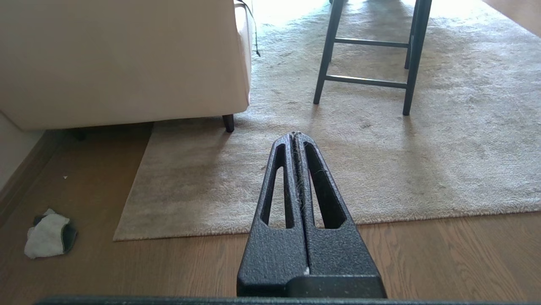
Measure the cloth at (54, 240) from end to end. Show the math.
Actual span ~ 14.4 cm
Endpoints: (29, 227), (71, 249)
Span in pixels = sqrt((71 - 29)**2 + (249 - 227)**2) = 47 px
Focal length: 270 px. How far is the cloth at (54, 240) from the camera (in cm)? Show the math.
Distance from the camera = focal length * actual span / span in pixels = 270 * 14.4 / 47 = 82.7 cm
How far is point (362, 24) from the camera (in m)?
1.659
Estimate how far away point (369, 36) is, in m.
1.545
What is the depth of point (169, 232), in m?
0.833
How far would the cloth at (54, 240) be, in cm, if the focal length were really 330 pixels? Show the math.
Distance from the camera = focal length * actual span / span in pixels = 330 * 14.4 / 47 = 101.1 cm
